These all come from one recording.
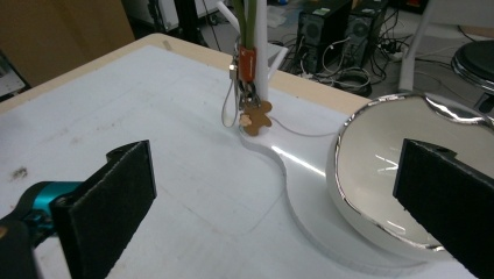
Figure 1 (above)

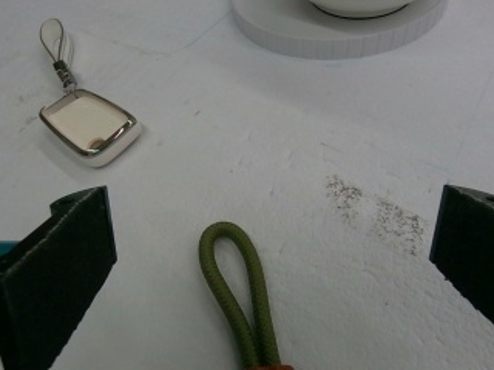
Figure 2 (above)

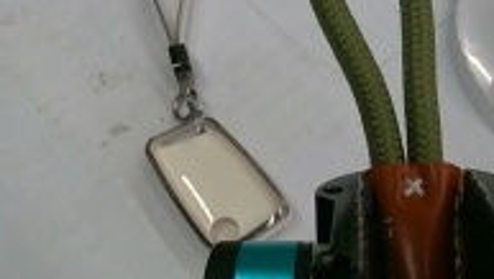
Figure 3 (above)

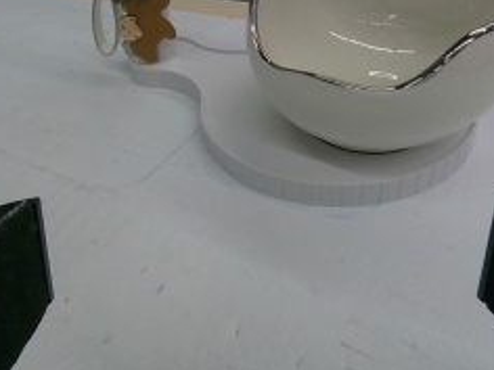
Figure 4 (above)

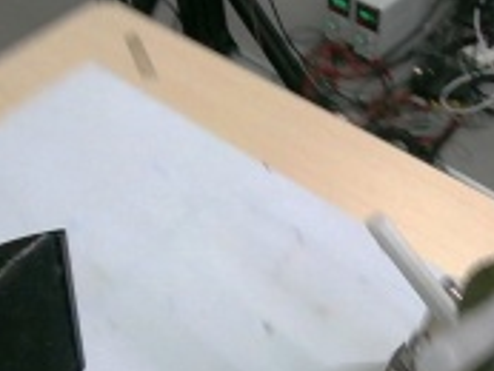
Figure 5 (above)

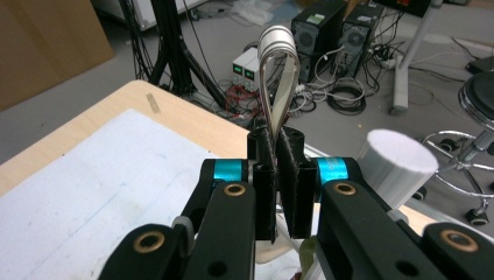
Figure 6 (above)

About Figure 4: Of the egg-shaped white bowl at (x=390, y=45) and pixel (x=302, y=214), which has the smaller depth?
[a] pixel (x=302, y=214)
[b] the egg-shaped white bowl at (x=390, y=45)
a

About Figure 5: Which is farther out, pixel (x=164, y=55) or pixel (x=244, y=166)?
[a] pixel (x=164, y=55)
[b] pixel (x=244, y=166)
a

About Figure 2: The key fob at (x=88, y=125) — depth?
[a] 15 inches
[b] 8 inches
b

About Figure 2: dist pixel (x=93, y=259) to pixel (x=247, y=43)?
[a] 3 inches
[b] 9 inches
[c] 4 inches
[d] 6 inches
b

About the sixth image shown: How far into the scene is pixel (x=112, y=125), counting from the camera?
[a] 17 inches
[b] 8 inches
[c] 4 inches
a

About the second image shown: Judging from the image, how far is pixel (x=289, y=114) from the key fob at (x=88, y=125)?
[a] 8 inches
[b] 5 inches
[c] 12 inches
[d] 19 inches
b

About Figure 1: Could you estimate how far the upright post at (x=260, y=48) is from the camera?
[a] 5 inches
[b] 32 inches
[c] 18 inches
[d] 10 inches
d

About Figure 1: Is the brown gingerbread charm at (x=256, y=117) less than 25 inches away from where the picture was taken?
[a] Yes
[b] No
a

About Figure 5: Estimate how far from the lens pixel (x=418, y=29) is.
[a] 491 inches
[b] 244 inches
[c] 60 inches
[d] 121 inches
c

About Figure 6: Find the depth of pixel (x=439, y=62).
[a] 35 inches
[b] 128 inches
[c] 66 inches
c

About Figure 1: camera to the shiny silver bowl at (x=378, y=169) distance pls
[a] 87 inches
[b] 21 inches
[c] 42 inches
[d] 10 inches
d

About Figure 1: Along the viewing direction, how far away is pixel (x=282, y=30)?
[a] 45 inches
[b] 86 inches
b

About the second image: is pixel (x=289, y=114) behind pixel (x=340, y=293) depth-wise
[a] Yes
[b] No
a

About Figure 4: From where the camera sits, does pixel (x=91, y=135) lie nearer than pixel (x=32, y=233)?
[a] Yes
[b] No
b

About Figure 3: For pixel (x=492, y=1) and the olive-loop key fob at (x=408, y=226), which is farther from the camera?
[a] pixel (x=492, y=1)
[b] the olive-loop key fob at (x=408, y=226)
a

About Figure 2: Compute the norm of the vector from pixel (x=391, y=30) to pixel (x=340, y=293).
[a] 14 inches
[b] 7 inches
b

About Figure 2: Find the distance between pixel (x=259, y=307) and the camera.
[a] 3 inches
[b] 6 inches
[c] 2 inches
b

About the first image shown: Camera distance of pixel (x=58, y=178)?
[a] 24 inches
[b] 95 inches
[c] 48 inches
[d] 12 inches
d

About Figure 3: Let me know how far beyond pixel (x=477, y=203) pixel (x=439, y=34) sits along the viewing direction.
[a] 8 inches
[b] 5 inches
a

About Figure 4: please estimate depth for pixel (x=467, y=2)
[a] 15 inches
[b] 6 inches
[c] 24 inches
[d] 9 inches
d

